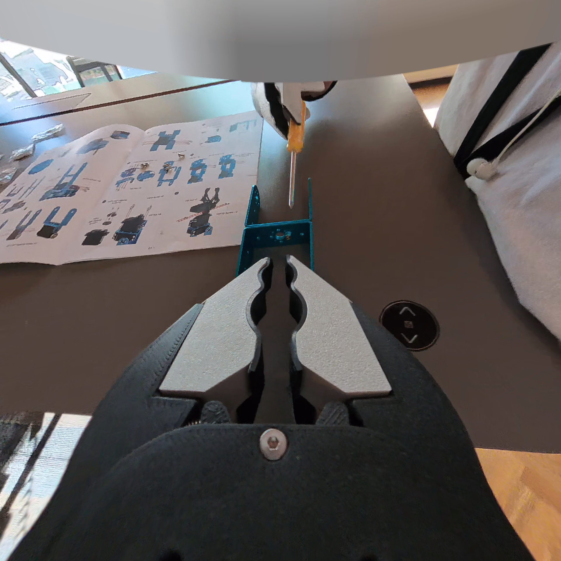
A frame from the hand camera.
Estimate how far from the lens the open booklet at 127,188 is. Report lengths in centimetres. Leave out the unit. Answer: 30.5
What distance separates the point at 90,252 from the camera in centimetres? Leave out the unit. Answer: 24.6
The dark tabletop at 364,212 vs the point at 240,158, which is nearer the lens? Answer: dark tabletop at 364,212
Compare the depth of the screwdriver at 294,157 and the point at 505,252; which is closer to the camera? Answer: point at 505,252
If you measured from the camera, would the point at 532,276 or the point at 161,152 be closer? Answer: point at 532,276
Estimate the distance between the camera and the point at 153,210. Report lengths in centimetres. Leave out the unit. Answer: 27.1
please estimate depth for the point at 323,276
Report lengths in centimetres. Leave out the unit. Answer: 18.4
Measure the screwdriver at 294,157 to the open booklet at 127,188, straight line. Report lengths in centimetres. Leave out the unit. Answer: 22.0
